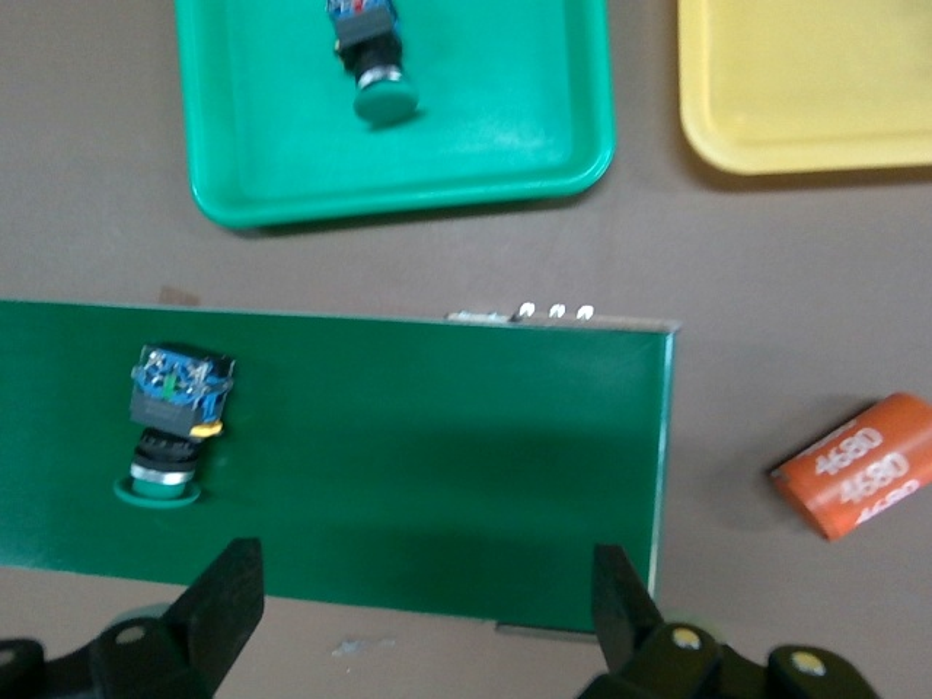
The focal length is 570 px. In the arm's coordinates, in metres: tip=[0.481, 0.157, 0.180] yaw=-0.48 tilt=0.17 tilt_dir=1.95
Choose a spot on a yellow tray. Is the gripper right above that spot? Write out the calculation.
Yellow tray: at (814, 133)
Going straight down, the gripper lands at: (476, 470)
Gap right in the image ≈ 0.189 m
Gap up in the image ≈ 0.180 m
Image right, in the arm's axes = (cos(yaw), sin(yaw)) = (cos(-0.48), sin(-0.48)) = (0.887, -0.462)
Image up, in the arm's axes = (-sin(yaw), cos(yaw)) = (0.462, 0.887)
Move = gap right · image right + gap up · image up = 0.189 · (0.887, -0.462) + 0.180 · (0.462, 0.887) = (0.251, 0.072) m
New position = tip + move = (0.481, 0.157) + (0.251, 0.072) = (0.732, 0.229) m
Distance to move = √(0.251² + 0.072²) = 0.261 m
Lined up (within 0.02 m)? 0.261 ≥ 0.02, so no
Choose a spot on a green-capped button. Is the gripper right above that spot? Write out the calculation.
Green-capped button: at (174, 423)
Going straight down, the gripper lands at: (476, 470)
Gap right in the image ≈ -0.148 m
Gap up in the image ≈ 0.027 m
Image right, in the arm's axes = (cos(yaw), sin(yaw)) = (cos(-0.48), sin(-0.48)) = (0.887, -0.462)
Image up, in the arm's axes = (-sin(yaw), cos(yaw)) = (0.462, 0.887)
Move = gap right · image right + gap up · image up = -0.148 · (0.887, -0.462) + 0.027 · (0.462, 0.887) = (-0.119, 0.092) m
New position = tip + move = (0.481, 0.157) + (-0.119, 0.092) = (0.362, 0.249) m
Distance to move = √((-0.119)² + 0.092²) = 0.150 m
Lined up (within 0.02 m)? 0.150 ≥ 0.02, so no
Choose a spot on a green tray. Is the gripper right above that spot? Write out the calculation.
Green tray: at (481, 159)
Going straight down, the gripper lands at: (476, 470)
Gap right in the image ≈ -0.001 m
Gap up in the image ≈ 0.175 m
Image right, in the arm's axes = (cos(yaw), sin(yaw)) = (cos(-0.48), sin(-0.48)) = (0.887, -0.462)
Image up, in the arm's axes = (-sin(yaw), cos(yaw)) = (0.462, 0.887)
Move = gap right · image right + gap up · image up = -0.001 · (0.887, -0.462) + 0.175 · (0.462, 0.887) = (0.080, 0.156) m
New position = tip + move = (0.481, 0.157) + (0.080, 0.156) = (0.561, 0.313) m
Distance to move = √(0.080² + 0.156²) = 0.175 m
Lined up (within 0.02 m)? 0.175 ≥ 0.02, so no
